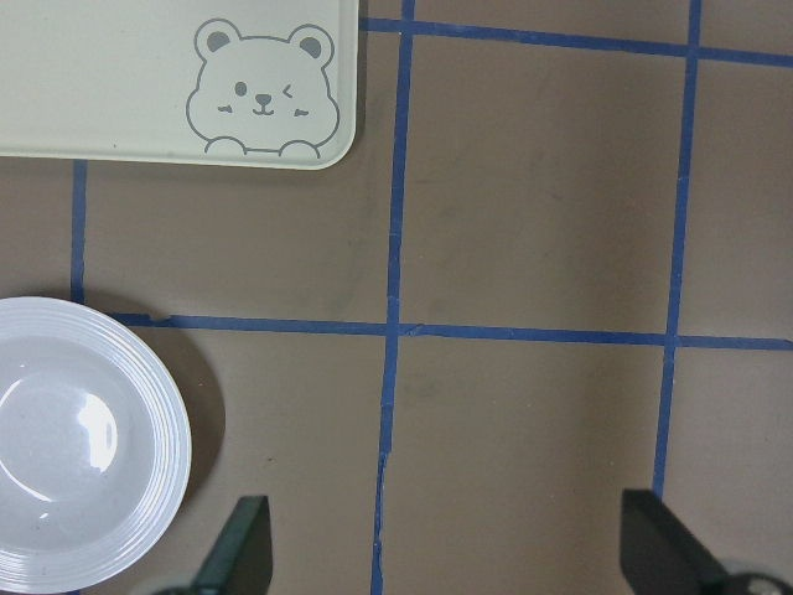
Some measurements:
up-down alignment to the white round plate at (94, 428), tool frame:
down: 7.5 cm
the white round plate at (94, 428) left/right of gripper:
left
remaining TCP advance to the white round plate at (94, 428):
27.9 cm
